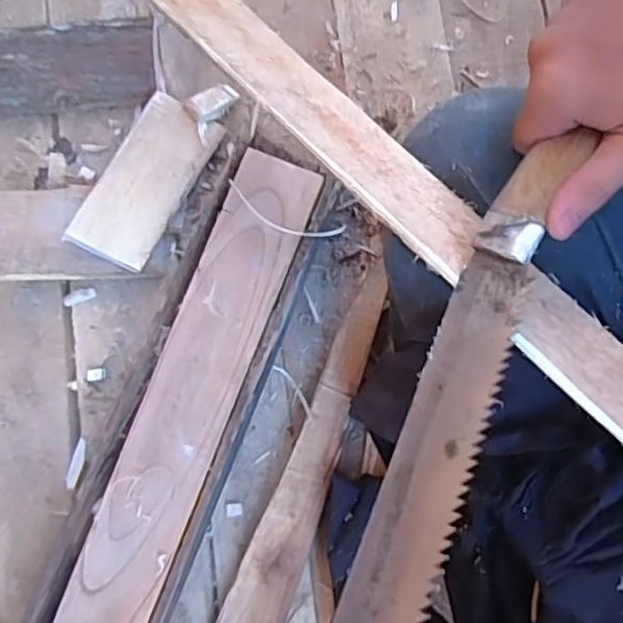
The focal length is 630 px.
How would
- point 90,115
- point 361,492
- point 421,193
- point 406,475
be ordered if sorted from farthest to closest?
point 90,115, point 361,492, point 421,193, point 406,475

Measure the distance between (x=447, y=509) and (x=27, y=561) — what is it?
0.397m

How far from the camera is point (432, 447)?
0.246 metres

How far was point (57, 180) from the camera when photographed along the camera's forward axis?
21.82 inches

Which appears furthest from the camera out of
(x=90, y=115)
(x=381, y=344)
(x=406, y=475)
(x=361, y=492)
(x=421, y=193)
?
(x=90, y=115)

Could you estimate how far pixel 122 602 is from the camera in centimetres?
44.7

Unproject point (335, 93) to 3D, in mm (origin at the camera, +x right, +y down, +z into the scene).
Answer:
(14, -117, 333)

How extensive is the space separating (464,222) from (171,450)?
0.262 meters

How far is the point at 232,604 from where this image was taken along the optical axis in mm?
468

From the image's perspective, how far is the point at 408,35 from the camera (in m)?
0.532

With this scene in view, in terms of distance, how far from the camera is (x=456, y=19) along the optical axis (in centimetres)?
52.9

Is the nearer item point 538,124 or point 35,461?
point 538,124

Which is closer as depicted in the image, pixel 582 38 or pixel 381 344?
pixel 582 38

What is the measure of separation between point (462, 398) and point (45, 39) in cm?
49.4

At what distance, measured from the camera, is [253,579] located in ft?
1.535

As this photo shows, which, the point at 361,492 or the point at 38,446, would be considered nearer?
the point at 361,492

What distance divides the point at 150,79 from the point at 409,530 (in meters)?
0.444

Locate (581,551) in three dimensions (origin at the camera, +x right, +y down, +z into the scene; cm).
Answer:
(12.9, 11.4, 29.0)

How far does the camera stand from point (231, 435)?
1.474 ft

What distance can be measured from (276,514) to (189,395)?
0.355ft

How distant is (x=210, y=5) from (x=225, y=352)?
224 millimetres

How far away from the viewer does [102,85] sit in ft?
1.790

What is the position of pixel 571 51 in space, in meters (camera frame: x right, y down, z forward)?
(0.111, -0.110, 0.251)
